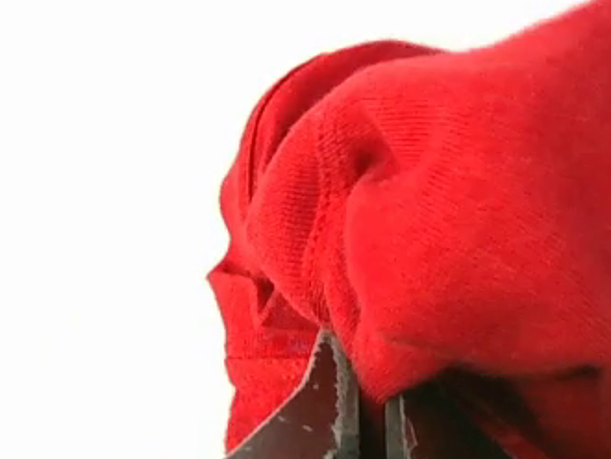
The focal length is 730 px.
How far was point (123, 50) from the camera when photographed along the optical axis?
1.899 feet

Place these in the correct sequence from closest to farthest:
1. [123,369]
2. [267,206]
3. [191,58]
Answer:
[267,206]
[191,58]
[123,369]

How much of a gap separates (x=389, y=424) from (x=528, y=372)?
0.02 m

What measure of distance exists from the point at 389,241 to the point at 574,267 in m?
0.03

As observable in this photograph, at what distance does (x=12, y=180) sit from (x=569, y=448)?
60.0cm

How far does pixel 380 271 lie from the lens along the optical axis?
9.8 centimetres

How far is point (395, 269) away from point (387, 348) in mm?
11

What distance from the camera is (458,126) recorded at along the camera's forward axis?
0.318 ft

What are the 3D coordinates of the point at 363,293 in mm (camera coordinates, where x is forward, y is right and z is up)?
(100, 8, -9)

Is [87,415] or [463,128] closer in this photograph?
[463,128]

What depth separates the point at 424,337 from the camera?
94 millimetres

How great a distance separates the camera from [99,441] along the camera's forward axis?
0.81 m

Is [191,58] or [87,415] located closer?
[191,58]

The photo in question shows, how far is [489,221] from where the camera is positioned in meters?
0.09

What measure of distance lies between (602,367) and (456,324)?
2.2 cm

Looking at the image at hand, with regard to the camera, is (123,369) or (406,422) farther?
(123,369)

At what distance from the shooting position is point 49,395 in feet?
2.51

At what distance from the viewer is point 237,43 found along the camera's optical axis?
0.58 m

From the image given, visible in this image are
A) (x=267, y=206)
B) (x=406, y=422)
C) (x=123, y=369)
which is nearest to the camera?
(x=406, y=422)

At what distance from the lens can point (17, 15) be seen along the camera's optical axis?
55.6 centimetres

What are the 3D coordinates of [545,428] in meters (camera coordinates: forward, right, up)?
(0.107, 0.037, -0.030)

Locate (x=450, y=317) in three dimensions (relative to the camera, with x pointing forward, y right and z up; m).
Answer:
(0.092, 0.019, -0.011)
